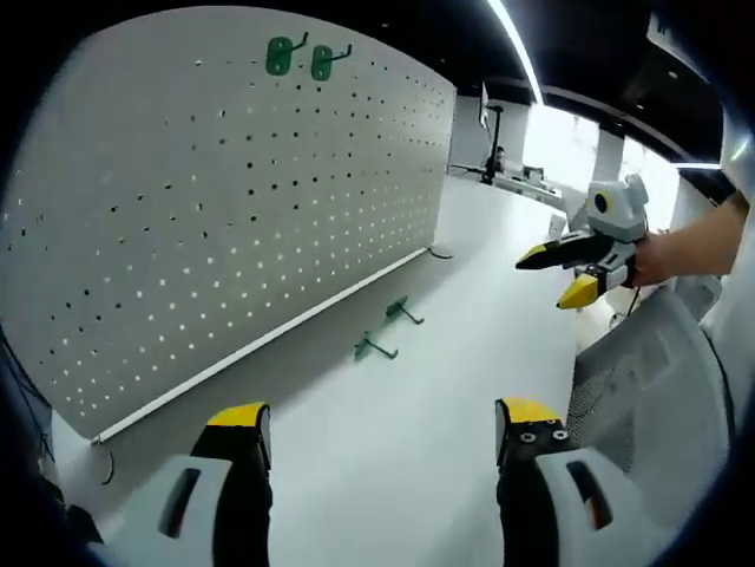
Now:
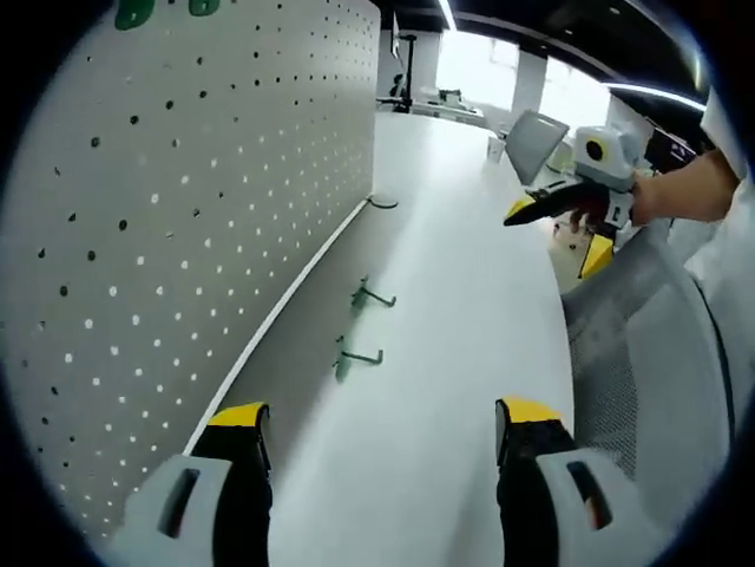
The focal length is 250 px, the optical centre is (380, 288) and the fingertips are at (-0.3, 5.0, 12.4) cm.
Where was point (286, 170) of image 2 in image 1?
[348, 205]
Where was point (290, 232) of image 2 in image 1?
[342, 254]
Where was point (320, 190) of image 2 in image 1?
[376, 230]
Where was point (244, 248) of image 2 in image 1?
[302, 251]
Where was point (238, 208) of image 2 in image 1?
[304, 221]
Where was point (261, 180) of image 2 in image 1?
[327, 206]
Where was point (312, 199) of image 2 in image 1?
[366, 234]
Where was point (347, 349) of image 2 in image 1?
[370, 339]
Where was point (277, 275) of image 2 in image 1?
[323, 283]
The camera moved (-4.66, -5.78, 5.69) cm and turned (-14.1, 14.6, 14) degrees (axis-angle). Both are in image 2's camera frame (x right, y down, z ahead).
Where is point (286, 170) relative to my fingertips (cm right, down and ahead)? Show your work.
Same point in image 1: (348, 205)
Lens distortion: too large to triangulate
Estimated depth ~ 20.7 cm
Right of the camera ~ -9.0 cm
Down from the camera ~ -11.2 cm
Offset = (right, down, depth) - fingertips = (-9.0, -11.2, 20.7) - (-0.3, 5.0, 12.4) = (-8.7, -16.2, 8.3) cm
Would the fingertips close on that exact spot? no
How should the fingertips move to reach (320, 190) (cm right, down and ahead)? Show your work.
Same point in image 1: (376, 230)
Lens distortion: too large to triangulate
Estimated depth ~ 28.2 cm
Right of the camera ~ -7.3 cm
Down from the camera ~ -11.9 cm
Offset = (right, down, depth) - fingertips = (-7.3, -11.9, 28.2) - (-0.3, 5.0, 12.4) = (-7.0, -16.9, 15.8) cm
Would the fingertips close on that exact spot? no
